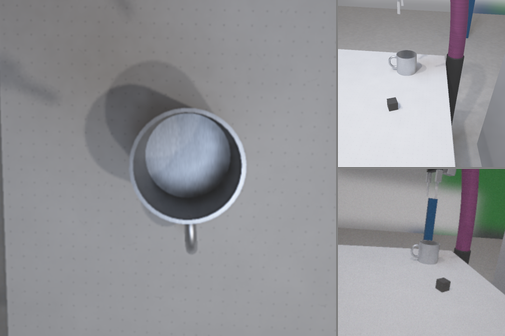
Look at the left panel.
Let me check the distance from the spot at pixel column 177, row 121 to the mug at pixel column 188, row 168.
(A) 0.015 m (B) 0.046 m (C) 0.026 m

(B)

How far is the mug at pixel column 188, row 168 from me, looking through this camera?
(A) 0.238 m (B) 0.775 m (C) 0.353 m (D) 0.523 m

(C)

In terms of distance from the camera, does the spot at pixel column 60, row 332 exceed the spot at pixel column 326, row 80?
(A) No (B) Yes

(B)

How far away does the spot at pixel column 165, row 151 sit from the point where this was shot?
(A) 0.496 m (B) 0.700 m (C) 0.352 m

(C)

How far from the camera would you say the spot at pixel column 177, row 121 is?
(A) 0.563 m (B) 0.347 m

(B)

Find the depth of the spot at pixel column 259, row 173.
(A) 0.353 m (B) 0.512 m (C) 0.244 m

(A)

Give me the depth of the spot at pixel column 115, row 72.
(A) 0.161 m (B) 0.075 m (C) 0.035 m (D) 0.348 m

(D)

